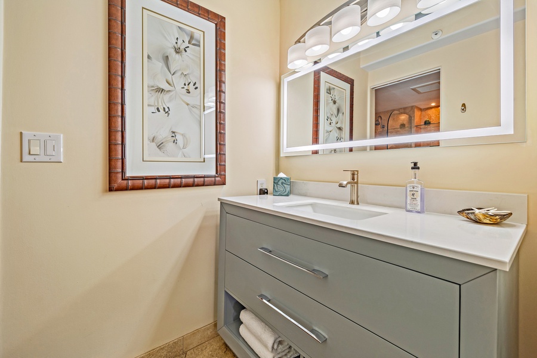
distance camera the light switch plate
A) 52 cm B) 90 cm C) 272 cm D) 156 cm
B
Can u tell how long the light switch plate is
A) 3 cm B) 13 cm C) 1 cm D) 6 cm
B
